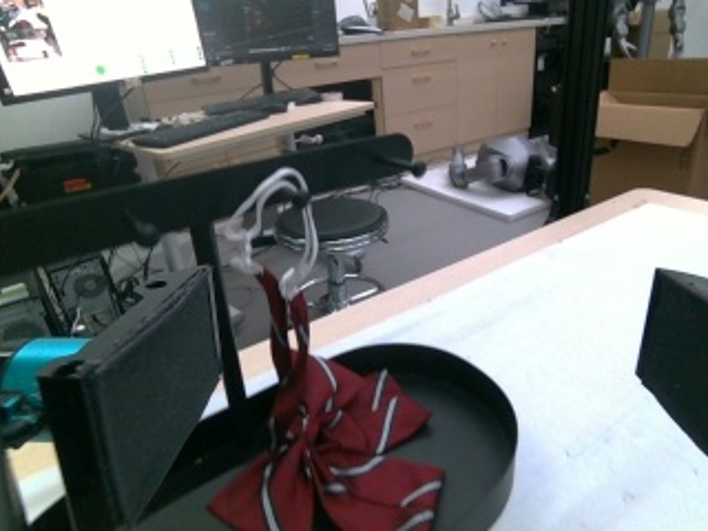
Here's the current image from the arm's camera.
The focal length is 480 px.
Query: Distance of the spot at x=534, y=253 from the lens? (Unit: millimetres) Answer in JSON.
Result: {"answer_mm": 546}
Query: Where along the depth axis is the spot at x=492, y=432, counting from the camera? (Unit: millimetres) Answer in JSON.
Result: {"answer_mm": 310}
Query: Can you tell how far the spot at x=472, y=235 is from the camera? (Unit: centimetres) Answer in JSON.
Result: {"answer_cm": 217.0}
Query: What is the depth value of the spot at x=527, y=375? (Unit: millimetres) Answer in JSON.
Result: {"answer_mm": 363}
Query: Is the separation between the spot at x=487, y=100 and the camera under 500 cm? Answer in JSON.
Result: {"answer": true}
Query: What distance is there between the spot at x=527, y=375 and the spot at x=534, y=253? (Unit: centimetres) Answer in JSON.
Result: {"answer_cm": 22.1}
